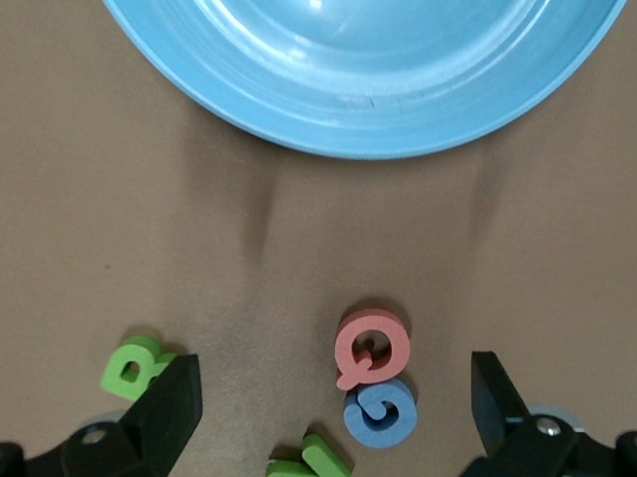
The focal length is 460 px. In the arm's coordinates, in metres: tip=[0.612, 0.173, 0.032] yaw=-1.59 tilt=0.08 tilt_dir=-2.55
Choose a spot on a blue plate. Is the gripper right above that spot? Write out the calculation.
Blue plate: pixel (372, 33)
Spot straight below the gripper: (336, 318)
Error right in the picture: about 0.017 m
Error up in the picture: about 0.117 m
Picture right, in the arm's axes = (cos(yaw), sin(yaw)) = (cos(-1.59), sin(-1.59)) = (-0.019, -1.000)
Picture up, in the arm's axes = (-sin(yaw), cos(yaw)) = (1.000, -0.019)
Move = error right * picture right + error up * picture up = 0.017 * (-0.019, -1.000) + 0.117 * (1.000, -0.019) = (0.117, -0.019) m
Goal = tip + move = (0.612, 0.173) + (0.117, -0.019) = (0.729, 0.154) m
Length of the move = sqrt(0.117^2 + (-0.019)^2) = 0.119 m
Lined up (within 0.02 m)? 0.119 >= 0.02, so no
